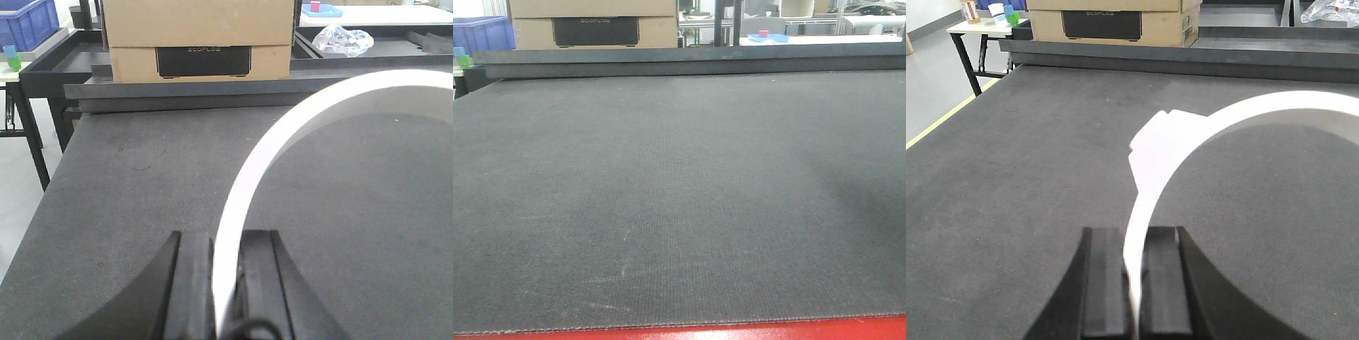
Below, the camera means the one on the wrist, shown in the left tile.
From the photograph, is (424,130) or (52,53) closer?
(424,130)

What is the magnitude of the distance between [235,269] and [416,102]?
0.10m

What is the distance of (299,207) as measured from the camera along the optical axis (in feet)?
2.06

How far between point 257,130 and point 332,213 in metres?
0.33

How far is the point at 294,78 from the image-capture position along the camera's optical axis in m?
0.99

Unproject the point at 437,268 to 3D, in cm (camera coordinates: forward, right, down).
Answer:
(50.7, 31.7, 16.5)

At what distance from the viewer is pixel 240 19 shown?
93.0 centimetres

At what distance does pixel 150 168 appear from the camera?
743mm

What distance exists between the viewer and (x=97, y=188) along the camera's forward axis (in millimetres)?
680

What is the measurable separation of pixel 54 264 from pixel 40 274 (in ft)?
0.07

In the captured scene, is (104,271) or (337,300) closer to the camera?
(337,300)

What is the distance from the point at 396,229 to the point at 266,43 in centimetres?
60.3

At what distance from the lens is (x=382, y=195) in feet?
2.11

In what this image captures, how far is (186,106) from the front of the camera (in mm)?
1002

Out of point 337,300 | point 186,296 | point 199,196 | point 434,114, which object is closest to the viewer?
point 186,296

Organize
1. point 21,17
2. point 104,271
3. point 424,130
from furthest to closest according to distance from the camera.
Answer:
point 21,17
point 424,130
point 104,271

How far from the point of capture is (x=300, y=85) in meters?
1.00

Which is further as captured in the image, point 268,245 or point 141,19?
point 141,19

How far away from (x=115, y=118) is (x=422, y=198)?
2.431 feet

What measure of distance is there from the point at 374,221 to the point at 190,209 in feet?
1.04

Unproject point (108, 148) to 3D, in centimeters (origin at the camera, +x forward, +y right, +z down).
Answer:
(81.6, -25.4, -1.4)

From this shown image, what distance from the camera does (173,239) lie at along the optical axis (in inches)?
3.98

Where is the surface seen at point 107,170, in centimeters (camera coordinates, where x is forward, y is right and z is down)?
(73.9, -23.2, 3.3)
